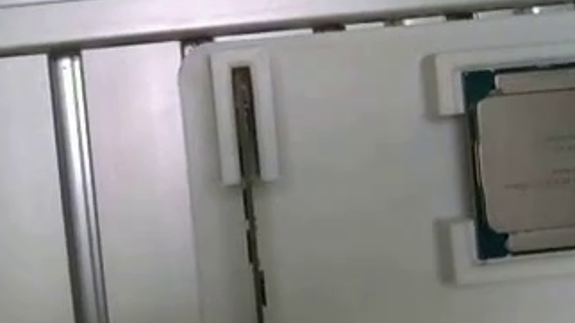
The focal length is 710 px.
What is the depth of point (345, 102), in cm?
20.4
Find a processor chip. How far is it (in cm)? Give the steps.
Position in the image: (550, 149)
Edge pixels: (543, 66), (559, 251)
Size in the image = √((559 - 543)² + (251 - 66)²) = 186 px
Actual size ≈ 5.1 cm
Depth = focal length · actual size / size in the image = 710 · 5.1 / 186 = 19.5 cm
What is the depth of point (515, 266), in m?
0.195
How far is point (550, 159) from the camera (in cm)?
19.1
